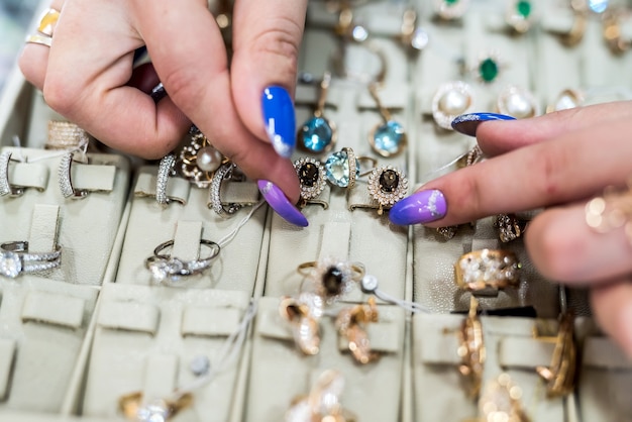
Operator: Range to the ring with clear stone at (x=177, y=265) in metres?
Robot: 0.248
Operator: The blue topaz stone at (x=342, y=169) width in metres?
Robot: 0.010
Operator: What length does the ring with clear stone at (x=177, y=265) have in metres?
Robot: 0.020
